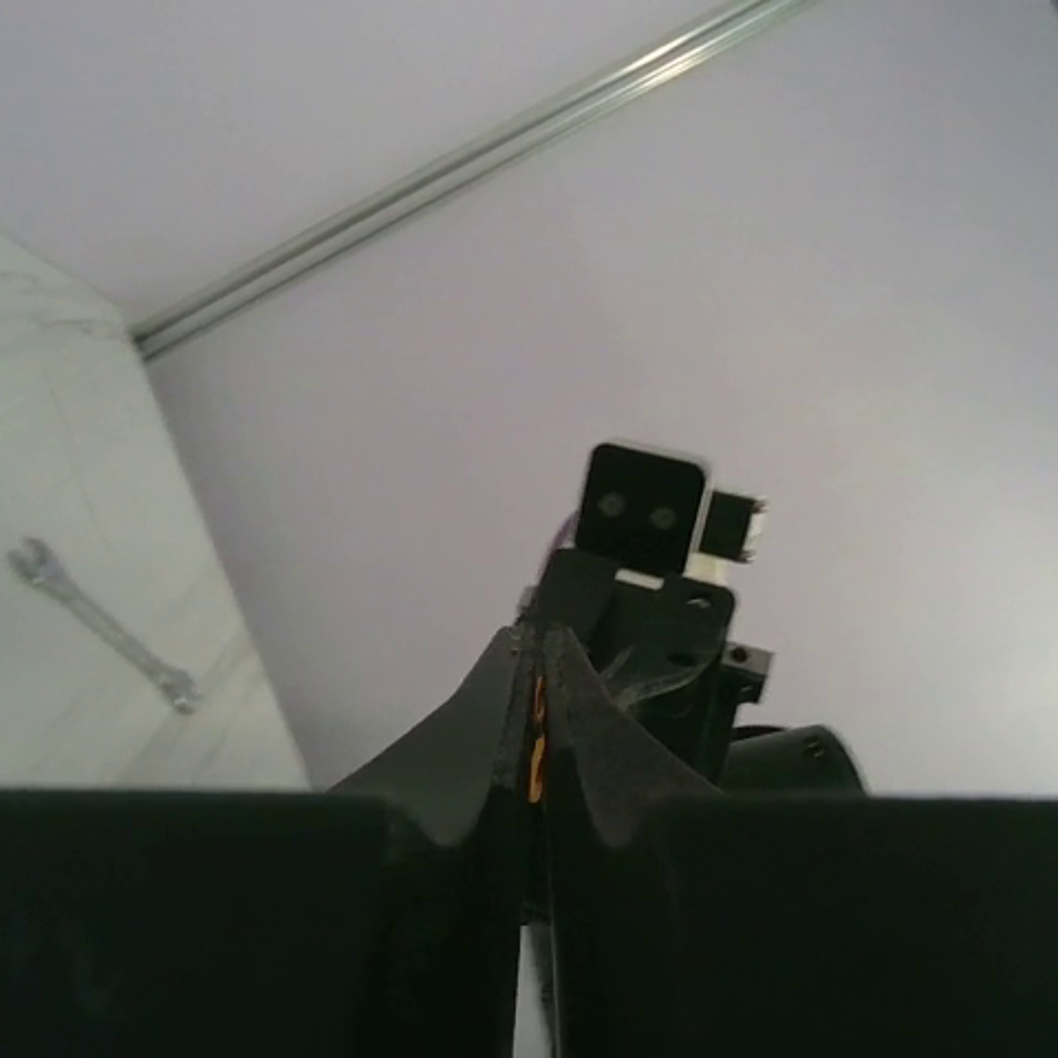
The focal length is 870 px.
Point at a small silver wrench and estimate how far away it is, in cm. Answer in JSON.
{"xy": [36, 563], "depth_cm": 53.7}
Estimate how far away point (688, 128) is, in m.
0.859
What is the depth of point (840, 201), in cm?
83.5
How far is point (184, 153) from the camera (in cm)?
71.8
